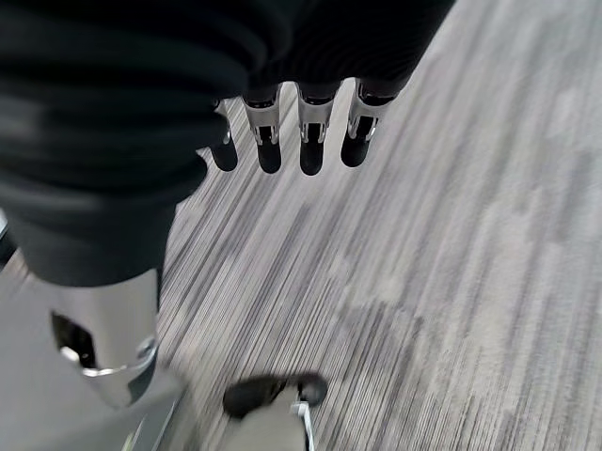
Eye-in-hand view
How far from the spot at (x=229, y=201) is the spot at (x=294, y=233), in mm?

around 156 millimeters

What distance separates the spot at (x=64, y=278) from the camera, in mm?

around 60 millimeters

whats closer to the camera the spot at (x=189, y=311) or the spot at (x=140, y=159)

the spot at (x=140, y=159)

Find the distance between the spot at (x=511, y=252) and the camera. [mm]

around 534 millimeters

What is the depth value of the spot at (x=229, y=201), in mm?

around 618 millimeters

Tell me how far into the scene the spot at (x=294, y=233) sits, measured from the camera. [mm]

around 584 millimeters

Estimate the camera's range to the spot at (x=366, y=287). [mm]

around 541 millimeters

